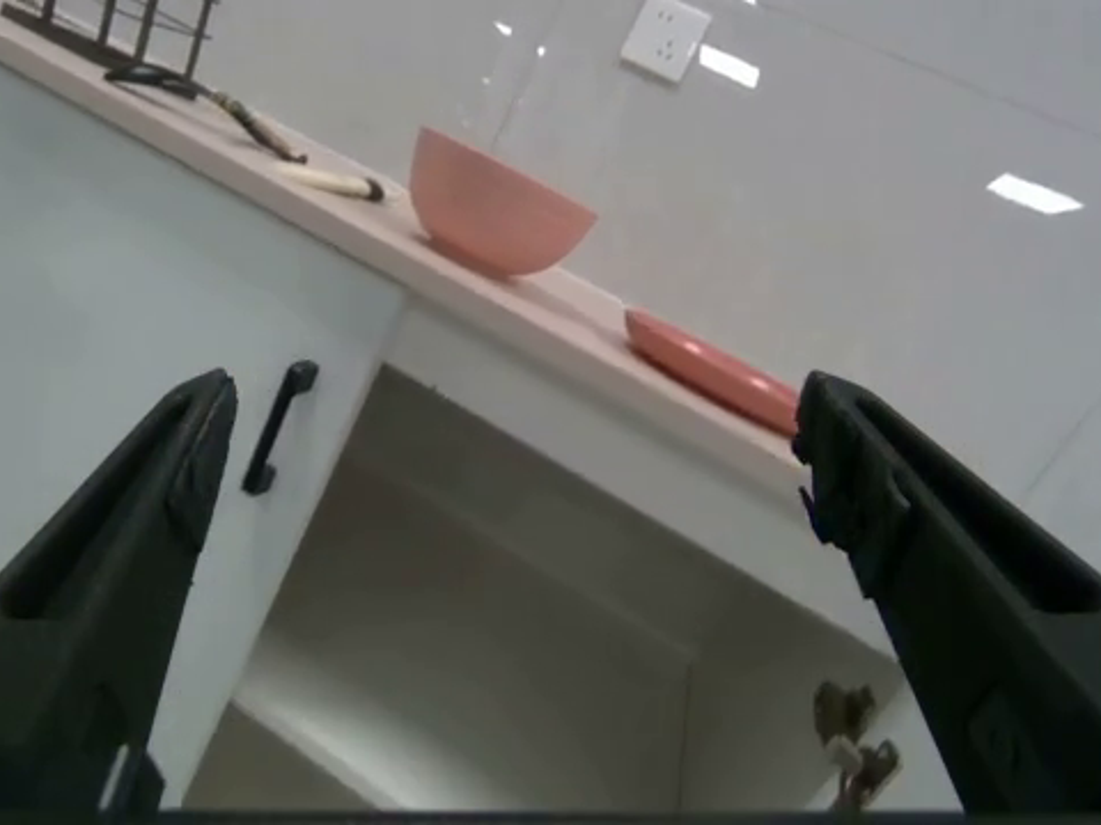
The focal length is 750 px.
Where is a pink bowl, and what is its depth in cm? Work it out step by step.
Location: (503, 225)
Edges: (410, 175), (562, 256)
Apparent size = √((562 - 410)² + (256 - 175)²) = 172 px
Physical size ≈ 12.2 cm
Distance = focal length × physical size / apparent size = 750 × 12.2 / 172 = 53.2 cm
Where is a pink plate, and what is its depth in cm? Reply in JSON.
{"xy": [696, 365], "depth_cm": 46.2}
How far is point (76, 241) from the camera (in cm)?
55.3
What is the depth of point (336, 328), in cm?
48.2
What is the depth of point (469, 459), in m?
0.94
